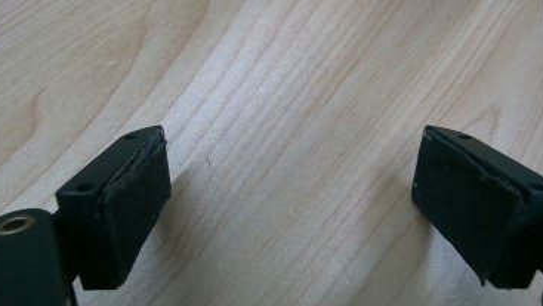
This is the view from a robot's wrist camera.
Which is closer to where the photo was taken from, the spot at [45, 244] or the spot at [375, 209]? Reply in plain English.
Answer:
the spot at [45, 244]
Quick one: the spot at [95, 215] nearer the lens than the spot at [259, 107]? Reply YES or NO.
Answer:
YES
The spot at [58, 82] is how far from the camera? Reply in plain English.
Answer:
It's 0.12 m away.
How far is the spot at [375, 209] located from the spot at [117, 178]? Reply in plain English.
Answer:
The distance is about 0.07 m.
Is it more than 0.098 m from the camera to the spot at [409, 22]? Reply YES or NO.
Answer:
YES
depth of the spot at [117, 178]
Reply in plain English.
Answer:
I'd say 0.07 m.
